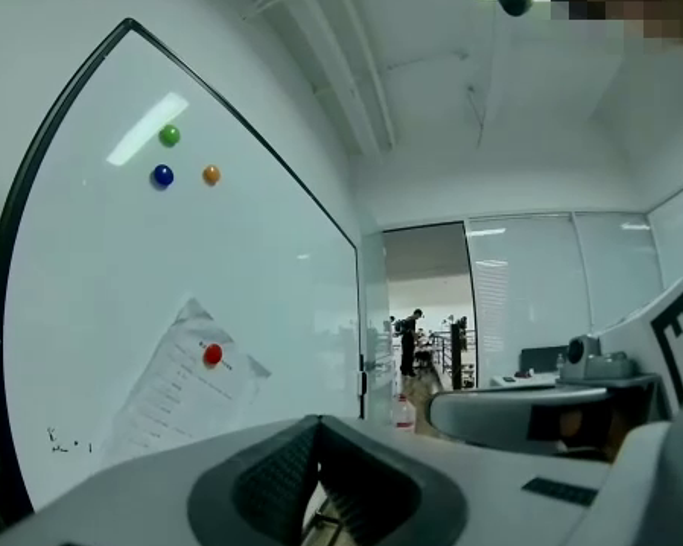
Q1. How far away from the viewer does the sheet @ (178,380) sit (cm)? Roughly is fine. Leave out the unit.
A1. 23

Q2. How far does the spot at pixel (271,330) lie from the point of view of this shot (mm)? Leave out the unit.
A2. 438

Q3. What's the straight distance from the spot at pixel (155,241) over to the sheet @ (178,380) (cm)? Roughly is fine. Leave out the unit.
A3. 18

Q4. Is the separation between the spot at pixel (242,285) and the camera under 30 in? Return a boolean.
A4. true

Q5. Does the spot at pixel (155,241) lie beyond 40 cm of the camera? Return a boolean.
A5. false

